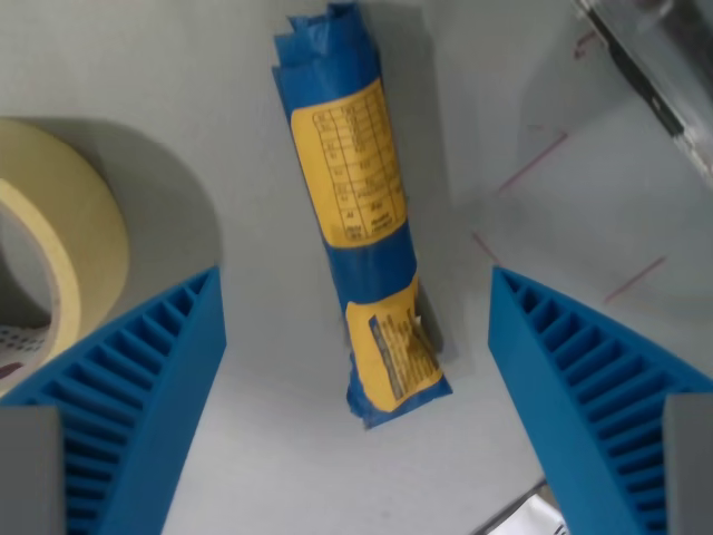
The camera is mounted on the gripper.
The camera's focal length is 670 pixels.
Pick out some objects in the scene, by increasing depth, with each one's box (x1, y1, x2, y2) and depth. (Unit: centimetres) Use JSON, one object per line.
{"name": "blue and yellow wrapper", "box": [273, 4, 451, 428], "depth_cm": 20.6}
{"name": "masking tape roll", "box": [0, 119, 129, 396], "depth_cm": 22.4}

